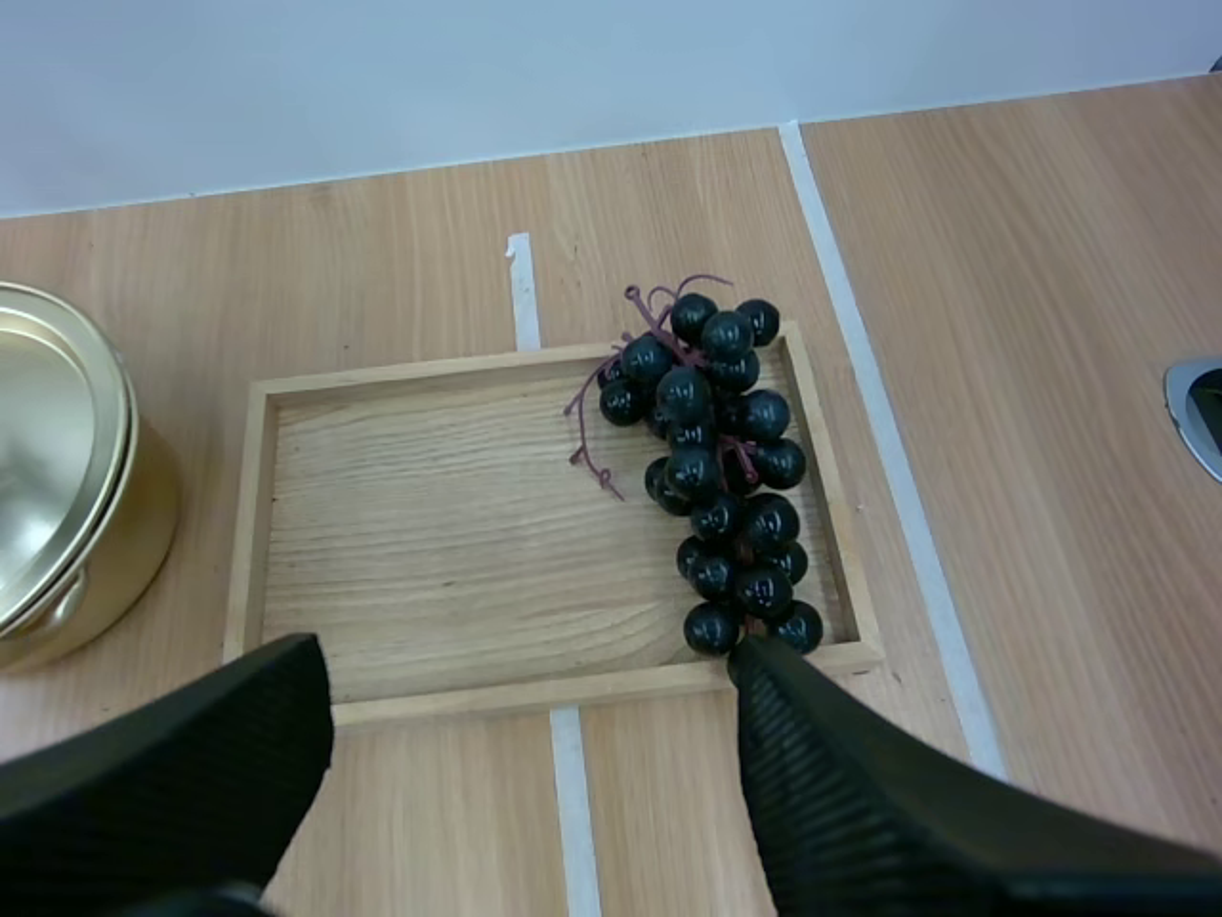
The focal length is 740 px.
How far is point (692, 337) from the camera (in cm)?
30.7
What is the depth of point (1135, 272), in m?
0.38
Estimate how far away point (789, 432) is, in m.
0.34
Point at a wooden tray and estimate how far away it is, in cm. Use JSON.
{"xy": [422, 526], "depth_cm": 33.0}
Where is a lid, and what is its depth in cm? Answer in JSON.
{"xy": [65, 409], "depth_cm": 28.9}
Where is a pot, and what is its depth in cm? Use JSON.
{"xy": [86, 469], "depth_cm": 27.4}
